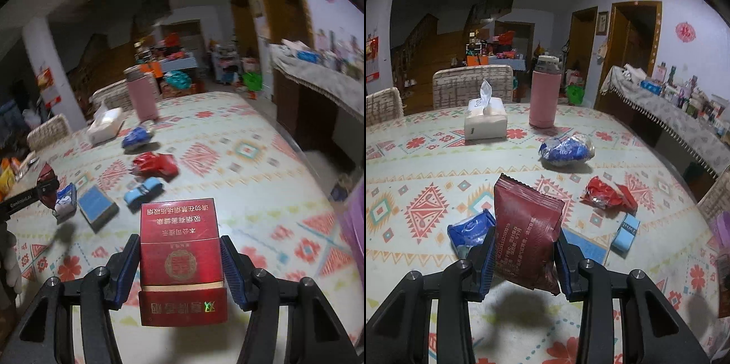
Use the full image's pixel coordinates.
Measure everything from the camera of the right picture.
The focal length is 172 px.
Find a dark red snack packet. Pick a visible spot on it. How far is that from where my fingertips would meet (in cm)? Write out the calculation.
Where the fingertips would meet: pixel (525, 230), depth ≈ 13.1 cm
Dark red snack packet: pixel (527, 232), depth ≈ 9.5 cm
Ahead = object depth − fingertip depth = 9.5 − 13.1 = -3.6 cm
Right of the fingertips ≈ 0.1 cm
Down from the fingertips ≈ -0.9 cm
Straight-line distance = √(ahead² + right² + down²) = √((-3.6)² + 0.1² + (-0.9)²) = 3.7 cm
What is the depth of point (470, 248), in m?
0.163
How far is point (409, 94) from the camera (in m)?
2.320
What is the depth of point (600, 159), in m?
0.349
